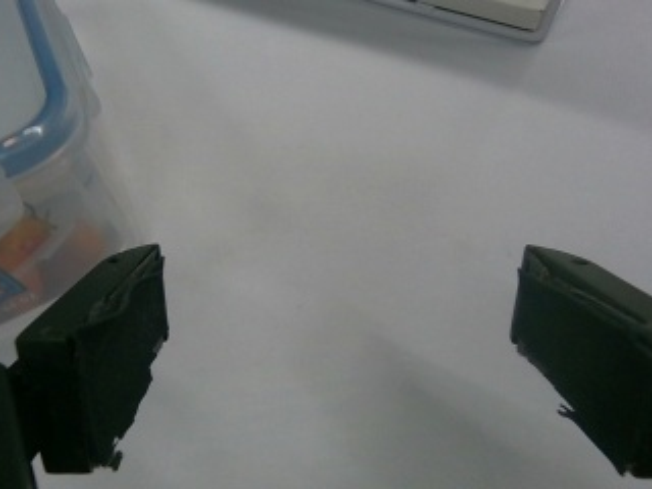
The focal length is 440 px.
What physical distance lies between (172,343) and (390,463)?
0.252 feet

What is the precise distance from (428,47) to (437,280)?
12.7cm

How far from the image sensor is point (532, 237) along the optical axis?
0.536ft

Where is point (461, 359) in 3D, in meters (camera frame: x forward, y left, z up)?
(0.141, -0.042, -0.036)

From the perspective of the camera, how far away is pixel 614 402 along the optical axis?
72mm

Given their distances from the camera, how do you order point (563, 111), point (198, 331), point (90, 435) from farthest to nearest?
point (563, 111) > point (198, 331) > point (90, 435)

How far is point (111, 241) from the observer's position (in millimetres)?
163

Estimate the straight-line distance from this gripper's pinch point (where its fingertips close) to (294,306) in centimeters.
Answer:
4.2

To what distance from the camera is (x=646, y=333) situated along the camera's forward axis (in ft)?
0.218

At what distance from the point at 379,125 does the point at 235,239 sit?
0.266ft

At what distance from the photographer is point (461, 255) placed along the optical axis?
0.524ft

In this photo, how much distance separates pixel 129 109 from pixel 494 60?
0.174 metres

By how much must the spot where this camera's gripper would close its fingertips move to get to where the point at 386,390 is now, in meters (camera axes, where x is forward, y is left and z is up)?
(0.024, -0.016, -0.038)

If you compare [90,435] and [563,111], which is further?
[563,111]

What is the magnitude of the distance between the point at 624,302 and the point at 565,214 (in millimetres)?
105

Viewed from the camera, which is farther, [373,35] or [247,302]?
[373,35]

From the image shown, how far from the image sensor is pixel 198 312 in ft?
0.488

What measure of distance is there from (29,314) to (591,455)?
0.599ft

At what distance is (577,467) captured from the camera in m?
0.126

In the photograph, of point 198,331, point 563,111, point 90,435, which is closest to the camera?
point 90,435

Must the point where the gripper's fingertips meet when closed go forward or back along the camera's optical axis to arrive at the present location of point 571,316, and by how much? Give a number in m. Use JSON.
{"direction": "back", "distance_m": 0.032}

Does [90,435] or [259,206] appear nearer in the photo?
[90,435]

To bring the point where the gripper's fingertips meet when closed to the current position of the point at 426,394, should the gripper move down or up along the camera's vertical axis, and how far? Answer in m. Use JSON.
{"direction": "down", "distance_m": 0.039}

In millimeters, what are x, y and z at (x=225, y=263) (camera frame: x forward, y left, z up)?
(159, 37, -7)

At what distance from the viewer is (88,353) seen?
0.209ft

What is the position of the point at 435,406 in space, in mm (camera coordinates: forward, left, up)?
(134, -32, -48)

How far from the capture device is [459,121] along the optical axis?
7.61 inches
